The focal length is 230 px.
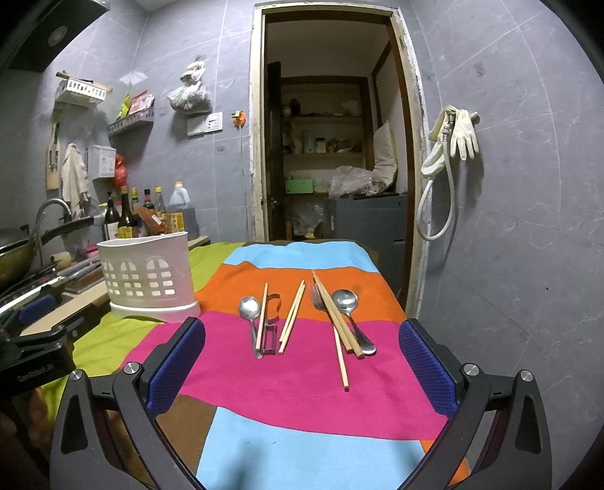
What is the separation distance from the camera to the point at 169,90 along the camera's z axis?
79.5 centimetres

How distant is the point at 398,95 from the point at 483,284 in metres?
1.34

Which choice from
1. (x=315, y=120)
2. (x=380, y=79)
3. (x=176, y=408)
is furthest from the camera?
(x=315, y=120)

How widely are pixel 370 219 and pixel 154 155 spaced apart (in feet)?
3.95

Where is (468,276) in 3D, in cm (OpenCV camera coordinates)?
(65.4, 9.6, 72.5)

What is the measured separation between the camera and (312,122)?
6.573 feet

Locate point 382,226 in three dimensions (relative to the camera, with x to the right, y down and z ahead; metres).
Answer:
(0.487, -0.148, 1.300)

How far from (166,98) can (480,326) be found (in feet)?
5.46

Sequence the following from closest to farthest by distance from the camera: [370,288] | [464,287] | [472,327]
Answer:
1. [370,288]
2. [472,327]
3. [464,287]

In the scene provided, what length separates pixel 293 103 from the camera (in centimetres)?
191.8

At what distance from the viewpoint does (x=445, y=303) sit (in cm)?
88.8

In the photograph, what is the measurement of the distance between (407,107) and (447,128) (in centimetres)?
30.1

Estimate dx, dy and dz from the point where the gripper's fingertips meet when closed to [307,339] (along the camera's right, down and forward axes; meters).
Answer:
(0.008, 0.069, 0.138)

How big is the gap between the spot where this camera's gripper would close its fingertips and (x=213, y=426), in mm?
128

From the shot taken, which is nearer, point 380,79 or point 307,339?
point 307,339

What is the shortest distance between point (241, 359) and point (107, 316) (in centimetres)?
28.1

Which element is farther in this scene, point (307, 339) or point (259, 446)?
point (307, 339)

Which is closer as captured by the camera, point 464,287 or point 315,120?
point 464,287

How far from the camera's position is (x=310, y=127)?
79.35 inches

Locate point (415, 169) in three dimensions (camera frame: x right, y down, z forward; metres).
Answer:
(0.513, -0.368, 0.892)

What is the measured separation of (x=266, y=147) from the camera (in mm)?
967

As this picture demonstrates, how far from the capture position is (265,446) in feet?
0.41

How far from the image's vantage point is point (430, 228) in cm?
90.6

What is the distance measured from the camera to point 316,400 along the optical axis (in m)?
0.17

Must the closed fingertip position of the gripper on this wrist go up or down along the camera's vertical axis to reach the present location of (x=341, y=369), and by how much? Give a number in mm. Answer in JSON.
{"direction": "down", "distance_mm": 76}

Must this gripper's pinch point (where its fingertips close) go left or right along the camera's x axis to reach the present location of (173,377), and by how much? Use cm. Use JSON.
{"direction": "left", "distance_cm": 4.9}

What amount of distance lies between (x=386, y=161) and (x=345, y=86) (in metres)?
1.01
